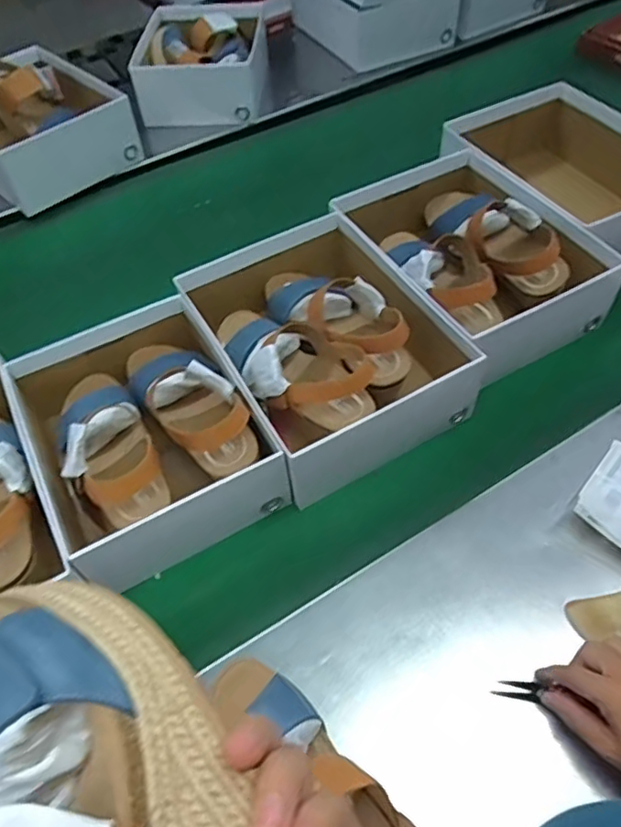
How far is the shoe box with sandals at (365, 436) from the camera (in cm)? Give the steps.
Edge pixels: (280, 232), (402, 454)
True span ~ 30.3 cm
Apparent span = sqrt((402 - 280)**2 + (454 - 232)**2) = 253 px
Focal length ~ 600 px
Distance = focal length * true span / apparent span = 600 * 30.3 / 253 = 71.9 cm
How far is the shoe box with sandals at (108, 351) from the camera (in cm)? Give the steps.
Edge pixels: (99, 324), (192, 556)
True span ~ 27.2 cm
Apparent span = sqrt((192 - 99)**2 + (556 - 324)**2) = 250 px
Distance = focal length * true span / apparent span = 600 * 27.2 / 250 = 65.3 cm
